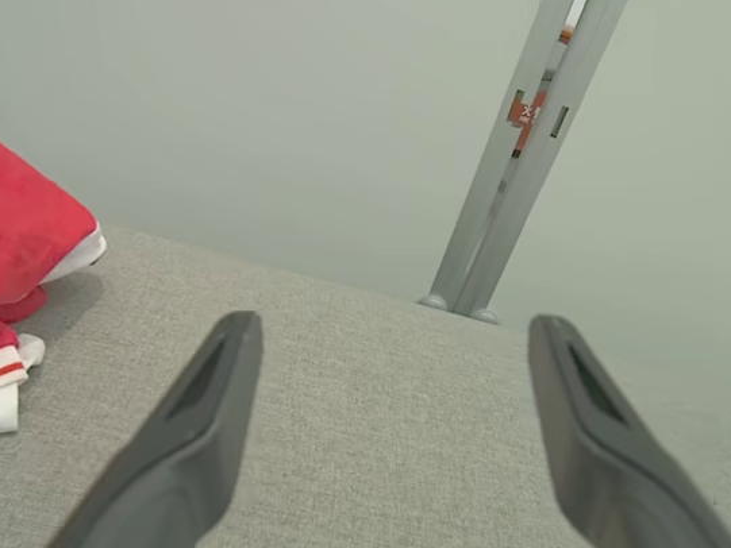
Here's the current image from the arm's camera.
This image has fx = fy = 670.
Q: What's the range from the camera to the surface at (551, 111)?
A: 71.2 centimetres
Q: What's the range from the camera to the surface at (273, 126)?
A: 71.5 centimetres
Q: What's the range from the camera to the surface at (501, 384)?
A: 41.6 centimetres
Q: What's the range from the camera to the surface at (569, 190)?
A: 74.8 centimetres
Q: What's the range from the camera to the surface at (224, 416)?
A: 8.7 centimetres
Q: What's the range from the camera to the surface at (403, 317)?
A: 46.6 centimetres
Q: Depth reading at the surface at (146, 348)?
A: 34.0 centimetres
